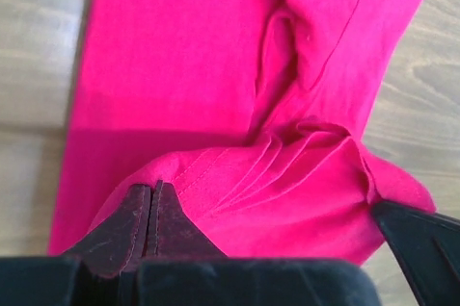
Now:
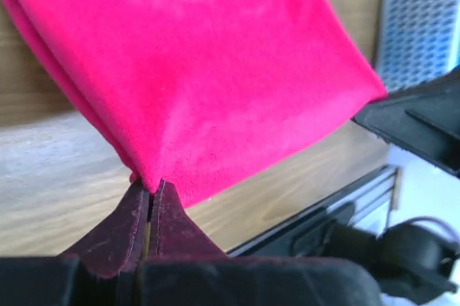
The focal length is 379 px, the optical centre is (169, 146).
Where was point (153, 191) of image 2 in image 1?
on the gripper
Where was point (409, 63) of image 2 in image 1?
out of view
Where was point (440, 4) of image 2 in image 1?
out of view
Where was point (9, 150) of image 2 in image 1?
out of view
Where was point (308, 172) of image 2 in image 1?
out of view
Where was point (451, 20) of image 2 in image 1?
out of view
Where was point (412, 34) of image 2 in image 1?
out of view
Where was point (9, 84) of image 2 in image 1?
out of view
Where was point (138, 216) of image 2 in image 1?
on the gripper
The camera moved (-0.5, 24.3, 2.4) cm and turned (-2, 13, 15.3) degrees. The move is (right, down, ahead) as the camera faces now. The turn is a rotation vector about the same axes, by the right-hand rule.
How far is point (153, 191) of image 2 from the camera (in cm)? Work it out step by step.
In image 1: it moves with the camera, so can't triangulate
Depth by eye ≈ 12.7 cm
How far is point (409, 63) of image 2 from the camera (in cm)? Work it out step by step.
In image 1: out of view, so can't triangulate
Depth by eye ≈ 51.7 cm
